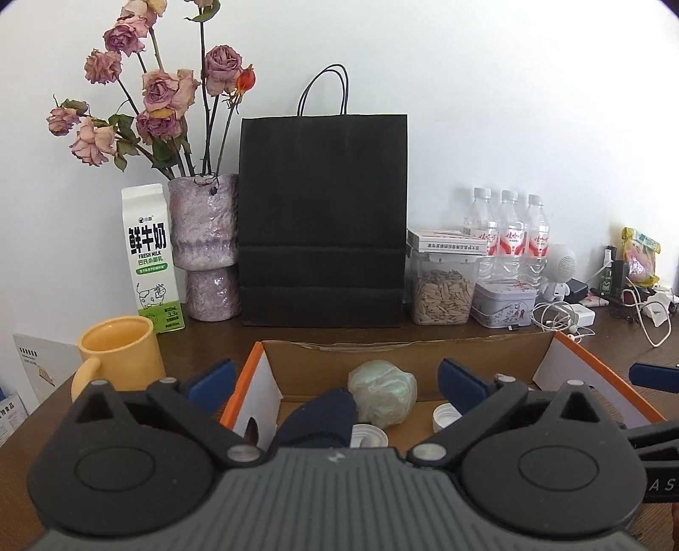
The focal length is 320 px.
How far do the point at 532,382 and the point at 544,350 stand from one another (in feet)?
0.141

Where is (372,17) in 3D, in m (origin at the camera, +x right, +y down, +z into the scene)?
(0.068, -0.517, 0.453)

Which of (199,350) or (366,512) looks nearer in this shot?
(366,512)

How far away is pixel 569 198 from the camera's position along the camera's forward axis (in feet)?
1.810

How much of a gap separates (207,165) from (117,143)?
0.515 ft

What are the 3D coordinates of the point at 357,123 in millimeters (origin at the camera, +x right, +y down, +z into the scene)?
(29, -236, 426)

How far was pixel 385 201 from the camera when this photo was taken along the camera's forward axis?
448 millimetres

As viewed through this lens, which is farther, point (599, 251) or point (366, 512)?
point (599, 251)

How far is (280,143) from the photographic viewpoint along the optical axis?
0.438 metres

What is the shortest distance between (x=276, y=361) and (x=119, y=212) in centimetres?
53.4

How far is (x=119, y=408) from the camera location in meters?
0.067

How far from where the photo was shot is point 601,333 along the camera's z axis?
1.399ft

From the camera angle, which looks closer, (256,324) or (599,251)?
(256,324)

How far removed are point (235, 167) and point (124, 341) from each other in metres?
0.360

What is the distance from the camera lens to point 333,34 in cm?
46.6

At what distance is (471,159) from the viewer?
1.762 feet

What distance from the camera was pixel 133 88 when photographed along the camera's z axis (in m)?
0.475

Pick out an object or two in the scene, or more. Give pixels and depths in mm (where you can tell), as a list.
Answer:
- navy pouch (318, 418)
- yellow mug (121, 354): 253 mm
- black paper bag (323, 221): 462 mm
- milk carton (151, 259): 420 mm
- tin (503, 303): 470 mm
- cardboard box (382, 356): 300 mm
